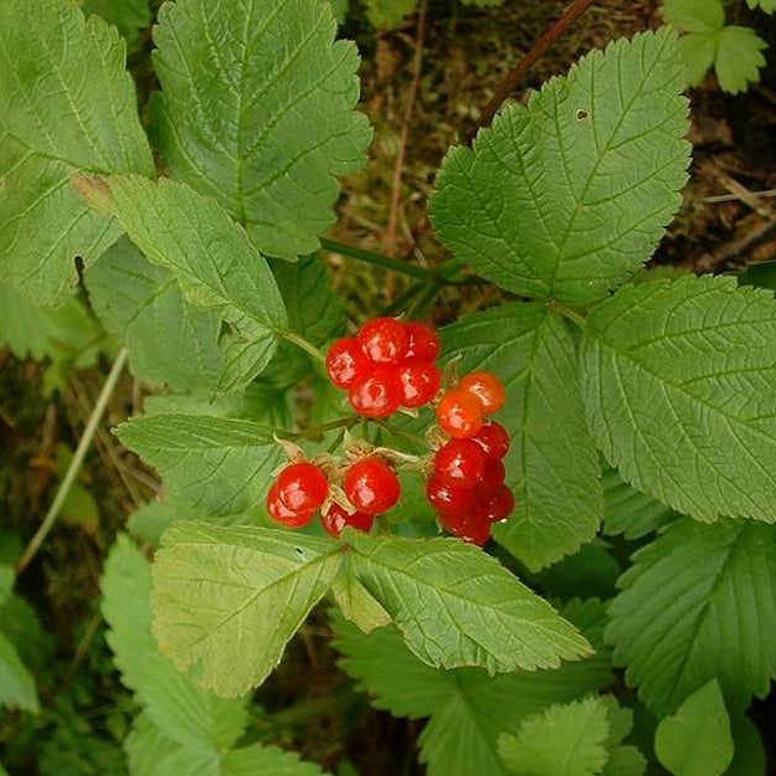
Input: Looking at this picture, how long is the small green leaflet at pixel 574,175? I need it in m.
Output: around 0.048 meters
Input: What's the depth of the berry cluster at pixel 386,366 in this frame? I need it in m.
Output: around 0.235 meters
Input: Planning a pinch grasp: is the small green leaflet at pixel 574,175 narrower than the 0.07 meters finger gap? (Y/N)
Output: Y
Input: how far apart the small green leaflet at pixel 574,175 and the berry cluster at pixel 386,366
I need it in m.
Output: around 0.049 meters
